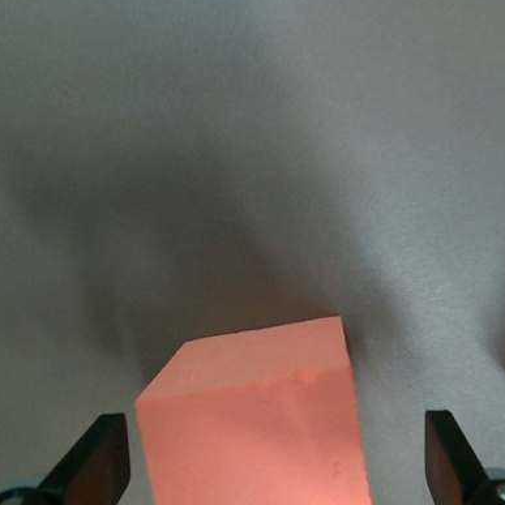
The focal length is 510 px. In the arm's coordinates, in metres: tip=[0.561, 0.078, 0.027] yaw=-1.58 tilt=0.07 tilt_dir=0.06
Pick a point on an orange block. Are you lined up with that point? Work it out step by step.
Orange block: pixel (248, 416)
Going straight down, the gripper lands at: (277, 419)
Gap right in the image ≈ -0.005 m
Gap up in the image ≈ 0.013 m
Image right, in the arm's axes = (cos(yaw), sin(yaw)) = (cos(-1.58), sin(-1.58)) = (-0.009, -1.000)
Image up, in the arm's axes = (-sin(yaw), cos(yaw)) = (1.000, -0.009)
Move = gap right × image right + gap up × image up = -0.005 × (-0.009, -1.000) + 0.013 × (1.000, -0.009) = (0.013, 0.005) m
Goal = tip + move = (0.561, 0.078) + (0.013, 0.005) = (0.574, 0.083) m
Distance to move = √(0.013² + 0.005²) = 0.014 m
Lined up (within 0.02 m)? 0.014 < 0.02, so yes
